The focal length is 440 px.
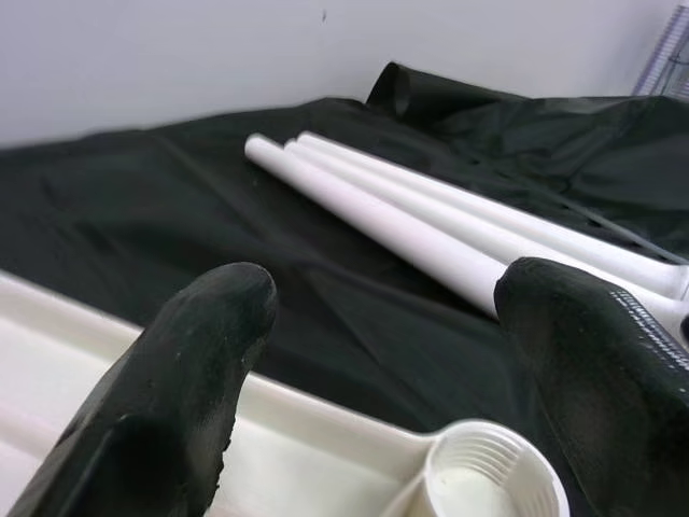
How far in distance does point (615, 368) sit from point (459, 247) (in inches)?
11.94

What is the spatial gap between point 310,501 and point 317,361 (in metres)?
0.096

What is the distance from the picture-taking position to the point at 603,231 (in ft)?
1.596

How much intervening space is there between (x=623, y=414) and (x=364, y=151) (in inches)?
23.36

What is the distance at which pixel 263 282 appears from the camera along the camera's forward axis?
9.4 centimetres

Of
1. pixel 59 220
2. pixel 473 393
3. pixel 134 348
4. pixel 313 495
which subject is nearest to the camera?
pixel 134 348

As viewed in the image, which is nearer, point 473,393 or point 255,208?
point 473,393

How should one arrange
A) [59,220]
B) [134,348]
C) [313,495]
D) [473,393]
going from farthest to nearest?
[59,220] > [473,393] > [313,495] > [134,348]

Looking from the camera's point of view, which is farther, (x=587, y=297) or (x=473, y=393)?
(x=473, y=393)

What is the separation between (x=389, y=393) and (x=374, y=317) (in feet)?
0.242

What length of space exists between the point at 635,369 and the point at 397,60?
0.717m

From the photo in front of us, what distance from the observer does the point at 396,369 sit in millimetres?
287

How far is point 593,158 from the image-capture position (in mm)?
596

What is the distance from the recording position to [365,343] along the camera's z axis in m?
0.305

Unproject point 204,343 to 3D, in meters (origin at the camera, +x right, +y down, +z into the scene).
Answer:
(-0.022, 0.014, 0.067)

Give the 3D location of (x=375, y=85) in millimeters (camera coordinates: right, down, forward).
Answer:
(42, -271, 699)

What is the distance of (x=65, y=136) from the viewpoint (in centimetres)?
41.0

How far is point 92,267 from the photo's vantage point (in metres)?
0.337

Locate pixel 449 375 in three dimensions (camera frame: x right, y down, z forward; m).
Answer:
(0.066, 0.079, 0.289)

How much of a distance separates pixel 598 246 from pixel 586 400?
36.9cm

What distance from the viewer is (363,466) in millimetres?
212

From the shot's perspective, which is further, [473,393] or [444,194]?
[444,194]

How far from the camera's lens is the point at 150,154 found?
490 millimetres
